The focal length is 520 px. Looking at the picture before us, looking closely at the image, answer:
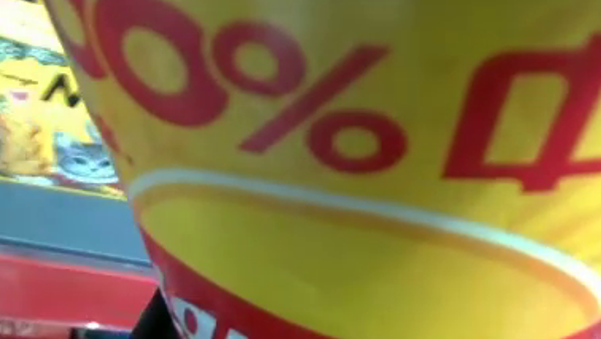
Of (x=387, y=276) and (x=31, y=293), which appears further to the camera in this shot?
(x=31, y=293)

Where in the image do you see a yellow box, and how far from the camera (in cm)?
(48, 118), 29.6 cm

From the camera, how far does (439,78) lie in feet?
0.12

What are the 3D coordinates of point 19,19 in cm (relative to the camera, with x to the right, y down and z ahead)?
(-13.7, -7.2, 26.5)

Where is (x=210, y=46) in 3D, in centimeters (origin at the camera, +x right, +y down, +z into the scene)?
(-0.7, -0.9, 3.9)

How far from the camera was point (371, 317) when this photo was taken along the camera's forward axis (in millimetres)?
51

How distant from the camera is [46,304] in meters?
0.31

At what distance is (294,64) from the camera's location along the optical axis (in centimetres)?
3.8

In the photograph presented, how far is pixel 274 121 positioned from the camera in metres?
0.04

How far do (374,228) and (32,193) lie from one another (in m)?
0.33

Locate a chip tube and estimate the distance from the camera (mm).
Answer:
[414, 118], 38 mm

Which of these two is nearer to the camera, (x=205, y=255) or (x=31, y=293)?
(x=205, y=255)

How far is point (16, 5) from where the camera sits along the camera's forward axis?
0.887 ft

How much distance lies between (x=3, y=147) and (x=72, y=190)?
47 millimetres

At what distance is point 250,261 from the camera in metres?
0.05

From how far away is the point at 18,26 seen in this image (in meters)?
0.26

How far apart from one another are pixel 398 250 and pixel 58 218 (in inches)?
12.49
